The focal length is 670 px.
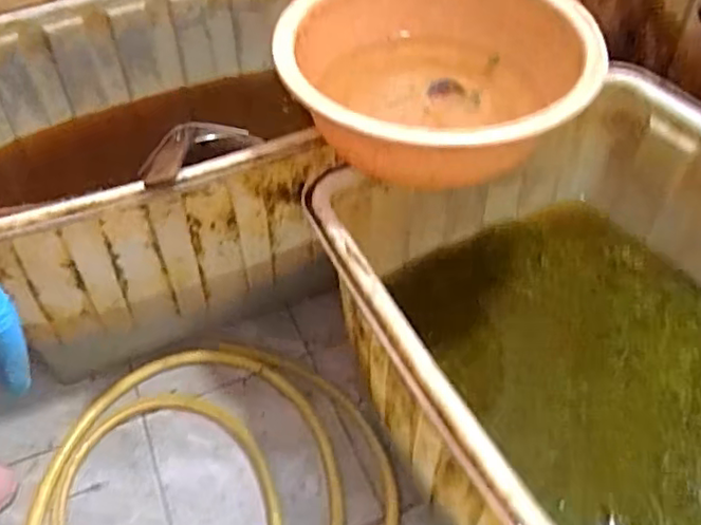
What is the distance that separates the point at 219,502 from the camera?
1.028 meters

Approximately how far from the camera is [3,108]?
1175 millimetres

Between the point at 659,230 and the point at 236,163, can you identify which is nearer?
the point at 236,163

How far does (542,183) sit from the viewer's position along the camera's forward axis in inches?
44.35

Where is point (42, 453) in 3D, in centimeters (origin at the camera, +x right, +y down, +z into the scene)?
(-49.2, 30.4, 105.7)

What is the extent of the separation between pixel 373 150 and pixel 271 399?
56.1 cm

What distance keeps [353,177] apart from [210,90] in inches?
22.36

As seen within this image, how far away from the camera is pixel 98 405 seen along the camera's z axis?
3.656 ft

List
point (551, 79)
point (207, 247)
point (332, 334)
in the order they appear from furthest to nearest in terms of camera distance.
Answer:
point (332, 334) > point (207, 247) > point (551, 79)

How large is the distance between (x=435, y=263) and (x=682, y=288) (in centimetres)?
35.0

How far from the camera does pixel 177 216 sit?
90.4cm

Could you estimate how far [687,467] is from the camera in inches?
33.52

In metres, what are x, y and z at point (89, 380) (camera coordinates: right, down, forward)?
(-0.450, 0.202, 1.136)

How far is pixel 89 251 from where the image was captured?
2.956 feet

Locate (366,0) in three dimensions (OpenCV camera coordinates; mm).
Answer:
(21, -361, 904)

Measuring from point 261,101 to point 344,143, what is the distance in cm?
60.2

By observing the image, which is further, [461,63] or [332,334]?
[332,334]

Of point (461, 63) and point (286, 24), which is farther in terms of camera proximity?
point (461, 63)

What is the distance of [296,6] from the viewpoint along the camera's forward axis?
0.792 metres

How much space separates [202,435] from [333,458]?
0.711ft

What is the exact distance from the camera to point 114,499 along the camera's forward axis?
102.7 cm

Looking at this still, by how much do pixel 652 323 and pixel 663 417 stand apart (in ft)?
0.455

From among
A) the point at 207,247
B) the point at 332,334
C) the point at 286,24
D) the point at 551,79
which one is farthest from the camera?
the point at 332,334
